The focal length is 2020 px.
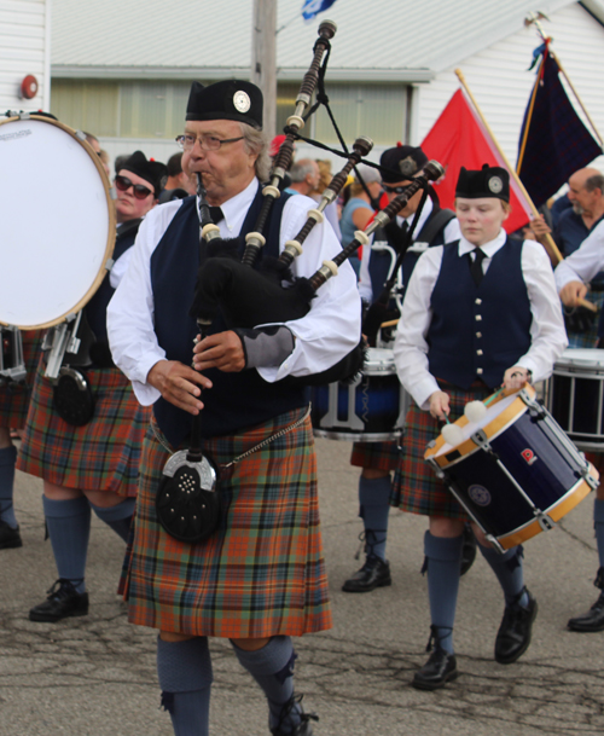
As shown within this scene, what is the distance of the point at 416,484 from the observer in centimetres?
700

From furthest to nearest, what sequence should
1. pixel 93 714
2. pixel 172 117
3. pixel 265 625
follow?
1. pixel 172 117
2. pixel 93 714
3. pixel 265 625

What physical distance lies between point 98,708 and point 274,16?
43.2 ft

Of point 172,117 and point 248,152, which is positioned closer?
point 248,152

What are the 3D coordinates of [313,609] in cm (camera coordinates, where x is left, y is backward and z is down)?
(-3, -490, 59)

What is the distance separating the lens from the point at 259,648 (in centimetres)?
475

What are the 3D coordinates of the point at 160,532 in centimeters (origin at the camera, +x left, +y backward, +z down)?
(34, -484, 39)

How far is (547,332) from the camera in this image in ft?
21.8

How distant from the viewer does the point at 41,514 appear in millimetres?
10265

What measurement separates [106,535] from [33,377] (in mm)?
1179

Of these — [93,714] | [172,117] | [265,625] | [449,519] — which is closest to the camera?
[265,625]

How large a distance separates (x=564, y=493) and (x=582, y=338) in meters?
4.70

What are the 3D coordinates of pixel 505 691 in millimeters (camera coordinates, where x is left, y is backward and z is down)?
(-646, -6419, 1028)

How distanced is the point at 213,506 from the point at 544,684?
2.31 metres

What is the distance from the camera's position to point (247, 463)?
4751 millimetres

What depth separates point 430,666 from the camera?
21.3ft

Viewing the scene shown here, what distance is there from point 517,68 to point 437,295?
84.3 ft

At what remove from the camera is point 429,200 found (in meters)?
9.34

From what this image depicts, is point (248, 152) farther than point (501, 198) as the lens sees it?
No

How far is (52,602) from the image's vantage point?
737cm

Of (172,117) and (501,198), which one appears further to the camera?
(172,117)

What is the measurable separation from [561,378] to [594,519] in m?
0.58

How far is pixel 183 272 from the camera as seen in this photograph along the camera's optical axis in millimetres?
4720
